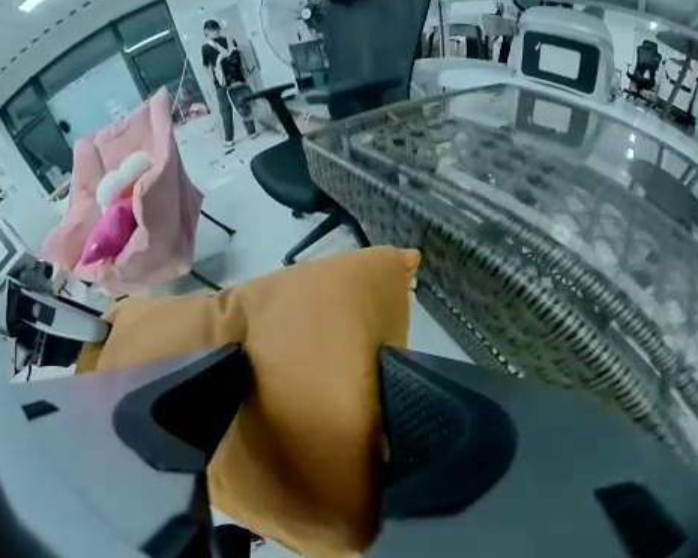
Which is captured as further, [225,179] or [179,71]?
[179,71]

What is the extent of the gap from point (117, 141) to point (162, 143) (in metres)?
0.386

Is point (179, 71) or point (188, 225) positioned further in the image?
point (179, 71)

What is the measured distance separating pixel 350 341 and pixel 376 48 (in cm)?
88.7

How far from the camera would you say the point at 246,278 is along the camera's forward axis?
96.7 centimetres

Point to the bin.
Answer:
[551,236]

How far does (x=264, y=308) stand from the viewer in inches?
3.83

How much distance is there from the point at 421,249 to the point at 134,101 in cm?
461.6

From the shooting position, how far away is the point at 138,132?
0.629 meters

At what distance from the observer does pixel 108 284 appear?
1.888 feet

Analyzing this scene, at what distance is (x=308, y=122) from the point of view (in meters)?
2.032

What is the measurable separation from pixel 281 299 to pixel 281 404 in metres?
0.045

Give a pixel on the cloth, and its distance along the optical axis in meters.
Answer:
(294, 312), 0.095 meters

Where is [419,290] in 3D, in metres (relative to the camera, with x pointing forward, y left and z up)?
(0.487, -0.150, -0.025)

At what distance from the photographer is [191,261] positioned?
0.758 metres

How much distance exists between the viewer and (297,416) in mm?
87

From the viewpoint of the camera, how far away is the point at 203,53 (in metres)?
1.627

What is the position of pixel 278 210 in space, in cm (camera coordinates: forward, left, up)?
(125.9, 41.5, 40.3)

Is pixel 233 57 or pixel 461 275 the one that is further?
pixel 233 57
